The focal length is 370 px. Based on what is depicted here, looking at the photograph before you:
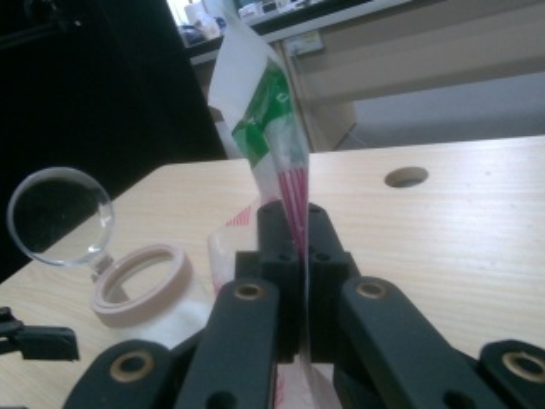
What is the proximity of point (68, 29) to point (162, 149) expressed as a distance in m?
0.505

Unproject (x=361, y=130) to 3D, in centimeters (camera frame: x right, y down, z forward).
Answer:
(51.5, -43.0, 217.9)

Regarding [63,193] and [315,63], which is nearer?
[63,193]

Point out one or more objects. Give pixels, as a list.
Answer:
- bag [268,128]

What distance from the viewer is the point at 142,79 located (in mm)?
1349

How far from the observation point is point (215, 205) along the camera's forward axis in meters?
0.546

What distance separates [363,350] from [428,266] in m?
0.284

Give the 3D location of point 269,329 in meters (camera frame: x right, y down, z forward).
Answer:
(0.000, 0.021, 0.061)

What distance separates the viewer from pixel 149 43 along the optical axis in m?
1.363

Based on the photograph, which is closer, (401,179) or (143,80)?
(401,179)

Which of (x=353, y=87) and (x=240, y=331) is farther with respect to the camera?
(x=353, y=87)

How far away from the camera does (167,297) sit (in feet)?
0.842

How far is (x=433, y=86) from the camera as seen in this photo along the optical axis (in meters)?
1.556

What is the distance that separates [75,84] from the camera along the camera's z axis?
45.80 inches

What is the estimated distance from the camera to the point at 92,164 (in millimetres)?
1218

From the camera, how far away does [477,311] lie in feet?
0.885

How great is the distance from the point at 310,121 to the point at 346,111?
1.275 feet
